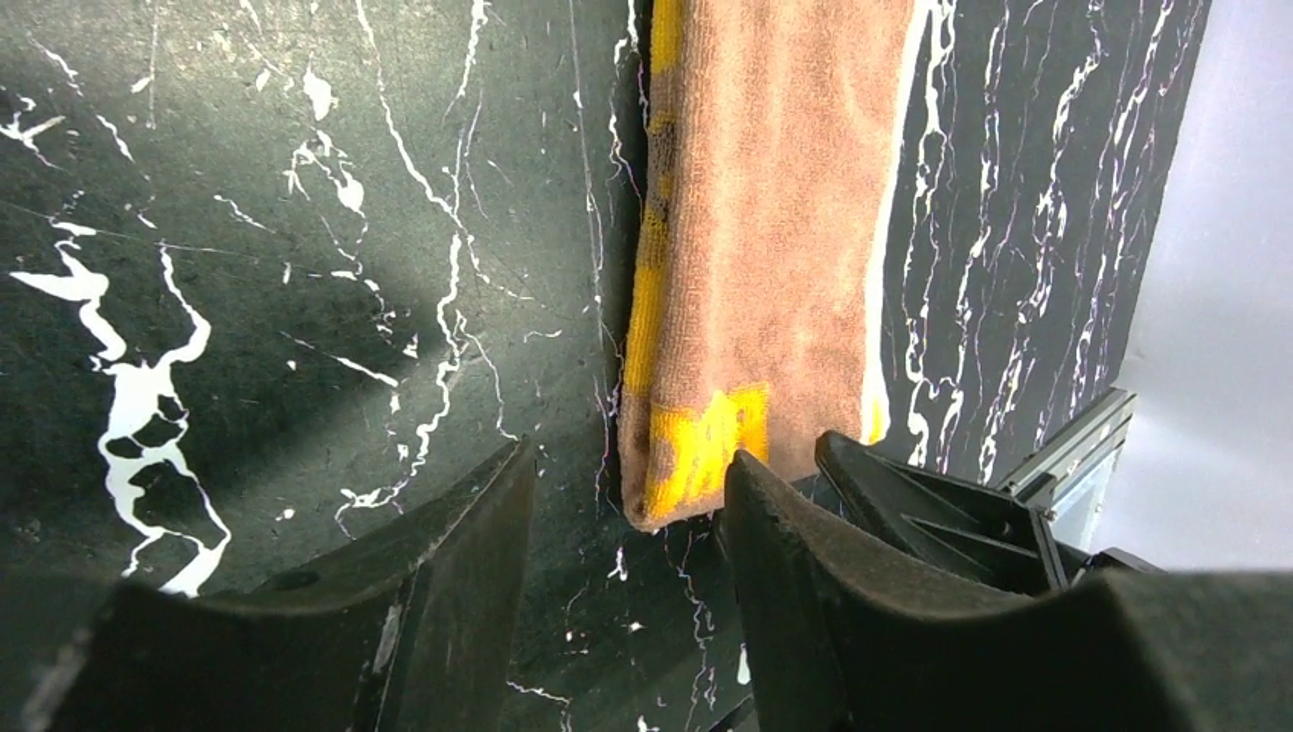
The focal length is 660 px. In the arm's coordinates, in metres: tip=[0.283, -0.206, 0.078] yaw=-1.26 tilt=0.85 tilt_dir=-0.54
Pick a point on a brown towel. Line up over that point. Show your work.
Brown towel: at (778, 92)
Going straight down, the gripper lands at: (491, 381)
Offset right in the picture: about 0.097 m
Offset up in the picture: about 0.081 m
Picture right, in the arm's axes = (cos(yaw), sin(yaw)) = (cos(-1.26), sin(-1.26)) = (0.306, -0.952)
Picture up, in the arm's axes = (-sin(yaw), cos(yaw)) = (0.952, 0.306)
Move = offset right * picture right + offset up * picture up = 0.097 * (0.306, -0.952) + 0.081 * (0.952, 0.306) = (0.107, -0.068) m
Target = tip + move = (0.283, -0.206) + (0.107, -0.068) = (0.390, -0.274) m
Distance to move = sqrt(0.107^2 + (-0.068)^2) = 0.127 m
Lined up to begin with (within 0.02 m)? 0.127 >= 0.02, so no
